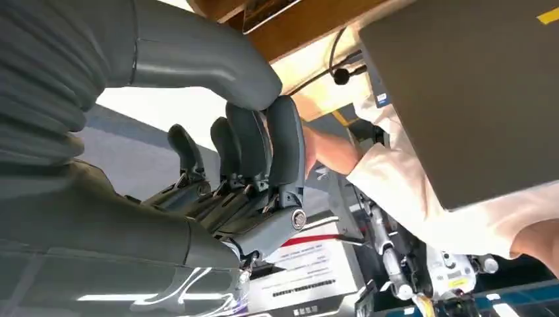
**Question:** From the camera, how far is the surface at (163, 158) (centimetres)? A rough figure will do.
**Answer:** 228 cm

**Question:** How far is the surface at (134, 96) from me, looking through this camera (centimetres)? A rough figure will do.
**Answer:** 39 cm

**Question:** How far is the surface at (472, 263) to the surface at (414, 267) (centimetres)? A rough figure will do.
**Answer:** 35 cm

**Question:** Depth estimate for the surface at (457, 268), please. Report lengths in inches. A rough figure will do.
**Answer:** 67 in

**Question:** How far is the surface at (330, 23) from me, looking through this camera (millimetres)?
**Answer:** 165 mm

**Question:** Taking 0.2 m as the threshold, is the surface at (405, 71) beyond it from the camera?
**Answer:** yes

